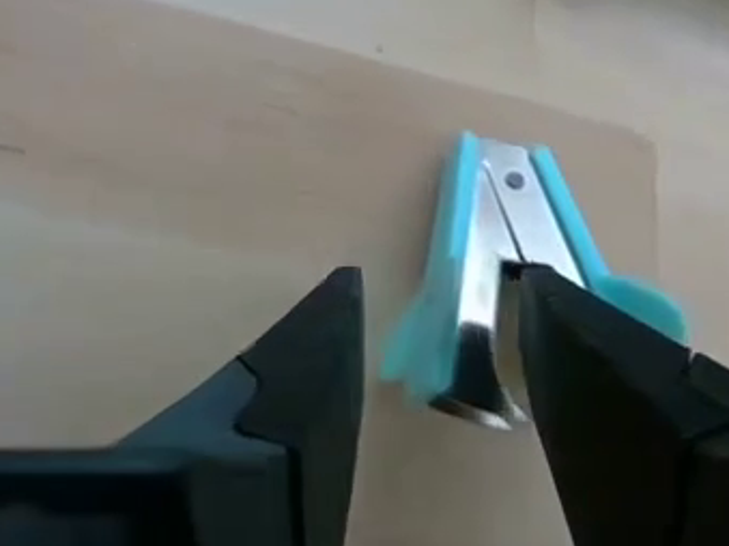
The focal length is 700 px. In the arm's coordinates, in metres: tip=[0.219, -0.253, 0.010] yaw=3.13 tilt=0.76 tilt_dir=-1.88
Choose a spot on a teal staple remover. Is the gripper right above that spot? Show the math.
Teal staple remover: at (495, 267)
Spot straight below the gripper: (442, 316)
Offset right in the picture ≈ 0.011 m
Offset up in the picture ≈ 0.009 m
Picture right, in the arm's axes = (cos(yaw), sin(yaw)) = (cos(3.13), sin(3.13)) = (-1.000, 0.012)
Picture up, in the arm's axes = (-sin(yaw), cos(yaw)) = (-0.012, -1.000)
Move = offset right × picture right + offset up × picture up = 0.011 × (-1.000, 0.012) + 0.009 × (-0.012, -1.000) = (-0.011, -0.009) m
Target = tip + move = (0.219, -0.253) + (-0.011, -0.009) = (0.208, -0.262) m
Length of the move = √((-0.011)² + (-0.009)²) = 0.014 m
Lined up (within 0.02 m)? 0.014 < 0.02, so yes
